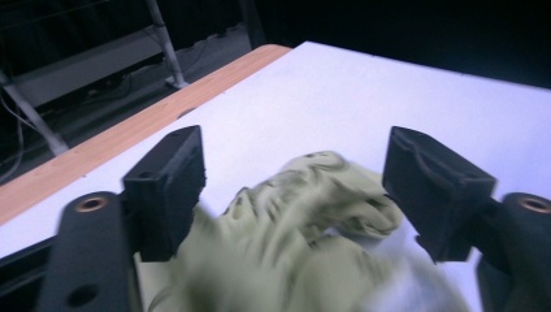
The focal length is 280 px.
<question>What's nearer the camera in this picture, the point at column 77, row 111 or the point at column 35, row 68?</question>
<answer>the point at column 35, row 68</answer>
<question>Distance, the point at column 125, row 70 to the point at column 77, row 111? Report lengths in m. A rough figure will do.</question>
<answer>0.4m</answer>
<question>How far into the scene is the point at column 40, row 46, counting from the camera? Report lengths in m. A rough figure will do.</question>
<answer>1.3m</answer>
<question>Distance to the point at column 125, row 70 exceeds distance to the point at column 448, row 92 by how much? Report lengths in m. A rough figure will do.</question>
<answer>1.3m</answer>
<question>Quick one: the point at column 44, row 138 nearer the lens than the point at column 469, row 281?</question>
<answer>nope</answer>
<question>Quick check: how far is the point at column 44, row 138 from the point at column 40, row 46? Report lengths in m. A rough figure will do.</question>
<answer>0.5m</answer>
